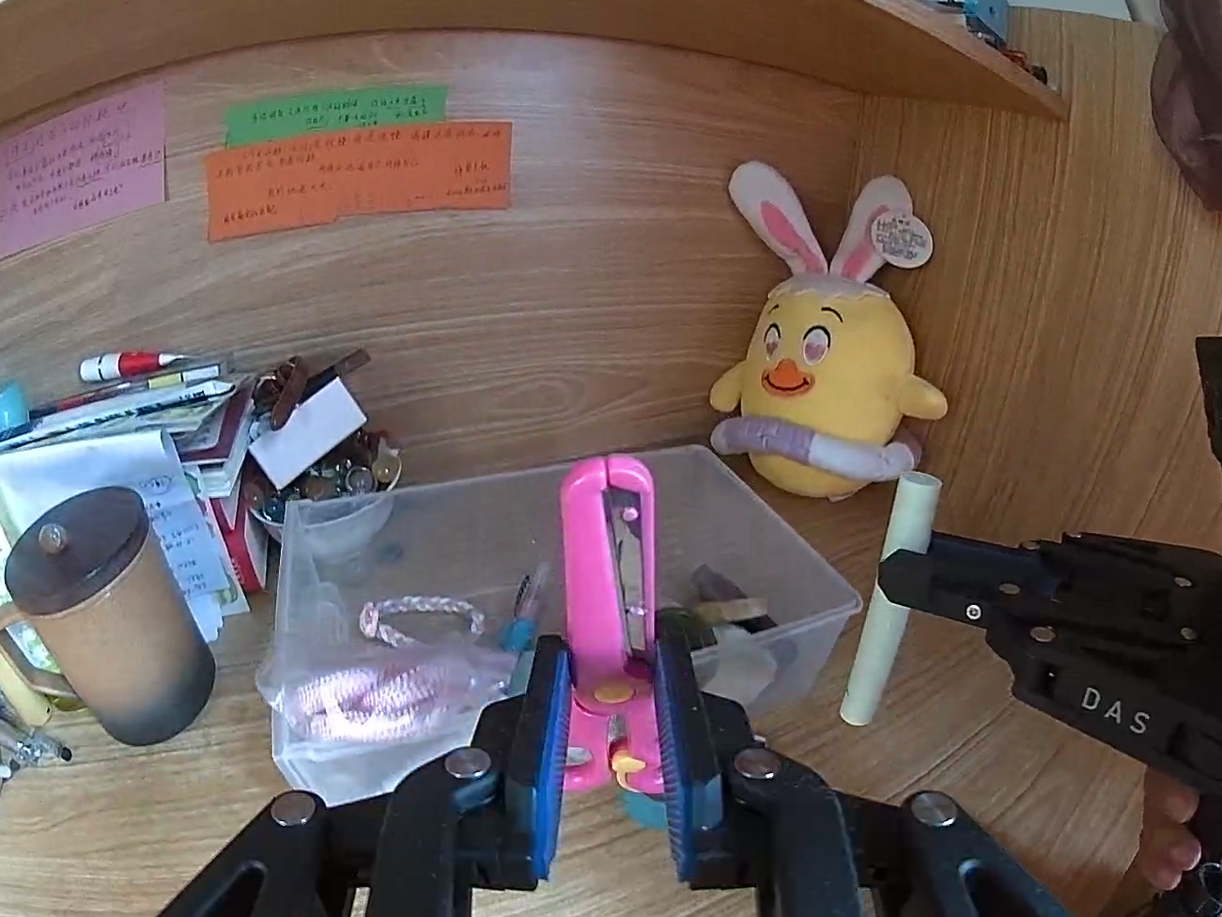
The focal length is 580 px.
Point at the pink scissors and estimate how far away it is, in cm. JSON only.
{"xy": [607, 500], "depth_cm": 13.2}
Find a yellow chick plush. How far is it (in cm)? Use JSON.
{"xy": [827, 385], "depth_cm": 39.2}
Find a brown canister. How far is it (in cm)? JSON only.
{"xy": [158, 691], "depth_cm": 20.8}
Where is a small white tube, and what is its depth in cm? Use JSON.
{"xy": [915, 505], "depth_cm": 17.3}
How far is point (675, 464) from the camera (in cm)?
36.6
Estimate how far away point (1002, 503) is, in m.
0.39
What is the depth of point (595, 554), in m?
0.13
